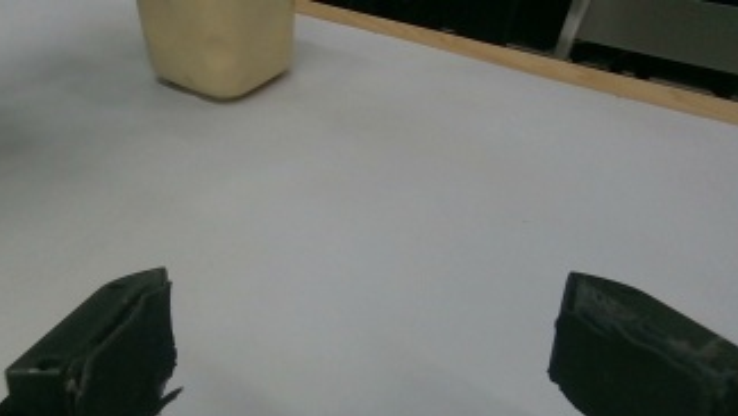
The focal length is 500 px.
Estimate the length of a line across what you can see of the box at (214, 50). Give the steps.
Actual size ≈ 9.5 cm
Edges: (148, 50), (291, 50)
Size in the image = 291 - 148 = 143 px
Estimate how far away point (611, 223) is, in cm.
24.7
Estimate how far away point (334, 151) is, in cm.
29.0
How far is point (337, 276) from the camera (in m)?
0.22
